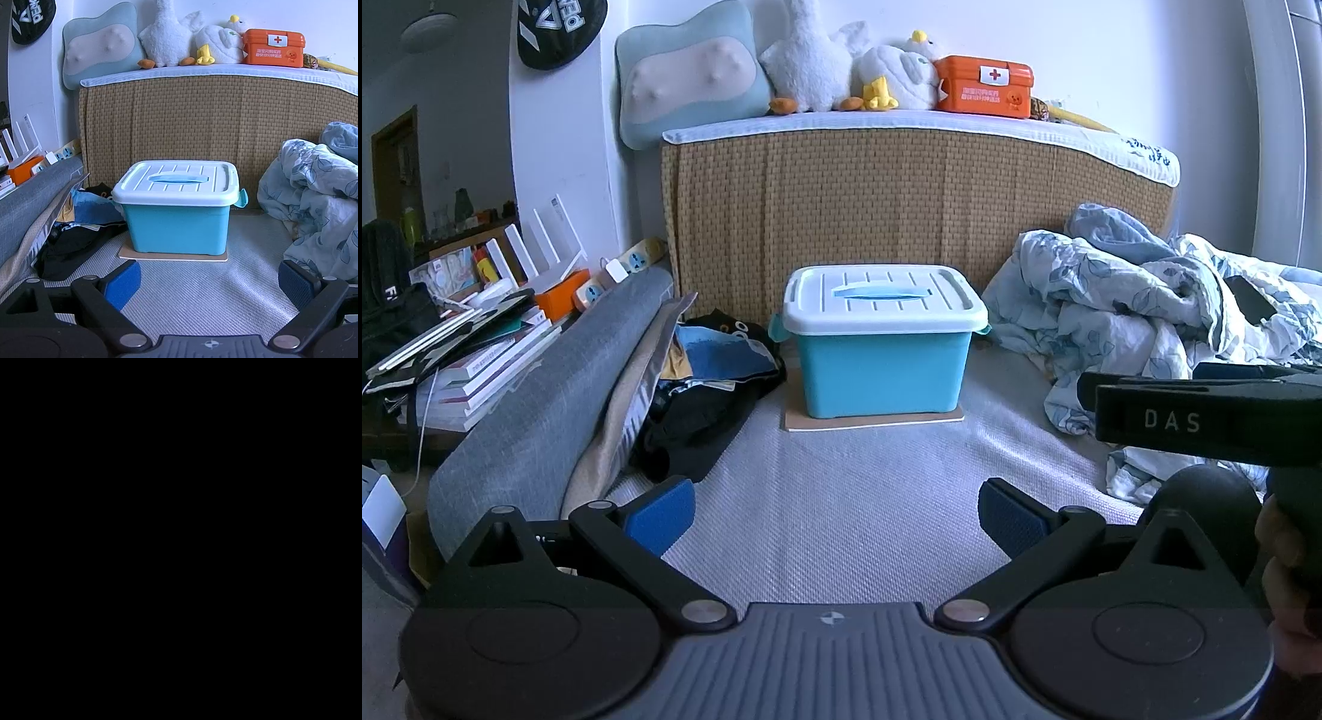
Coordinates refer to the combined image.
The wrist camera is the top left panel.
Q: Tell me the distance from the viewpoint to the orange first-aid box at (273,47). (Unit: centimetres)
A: Maybe 69.7cm.
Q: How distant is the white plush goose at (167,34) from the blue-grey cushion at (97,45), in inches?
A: approx 9.3in
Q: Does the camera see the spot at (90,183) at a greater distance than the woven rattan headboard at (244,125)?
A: Yes.
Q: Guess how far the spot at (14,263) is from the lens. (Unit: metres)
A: Looks like 0.464m.
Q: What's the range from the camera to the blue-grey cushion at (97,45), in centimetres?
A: Around 77.2cm.
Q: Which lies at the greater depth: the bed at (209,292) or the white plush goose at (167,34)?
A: That's the white plush goose.
